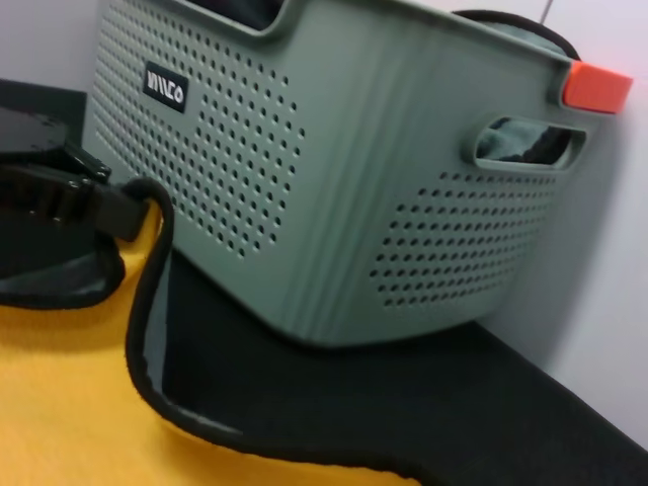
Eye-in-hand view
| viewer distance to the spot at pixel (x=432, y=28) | 27 centimetres |
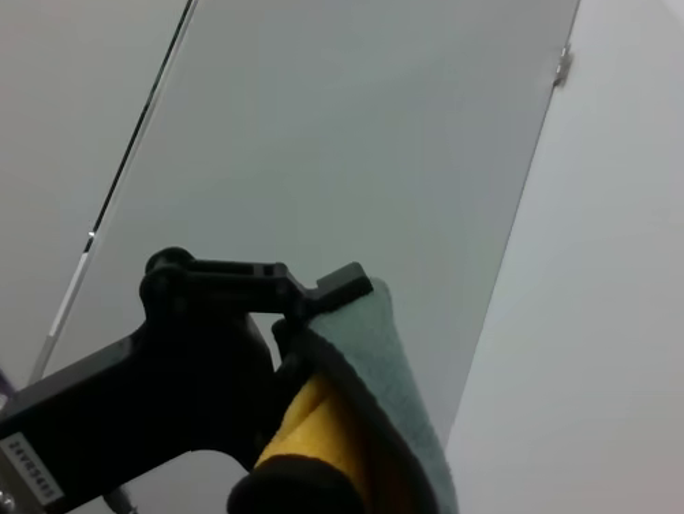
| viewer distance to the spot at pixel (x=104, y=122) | 67 centimetres |
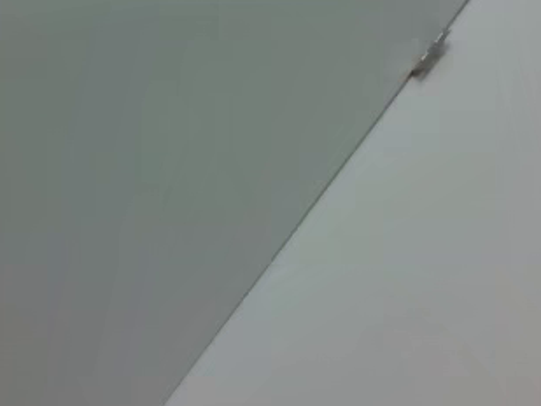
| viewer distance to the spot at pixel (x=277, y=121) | 83 centimetres |
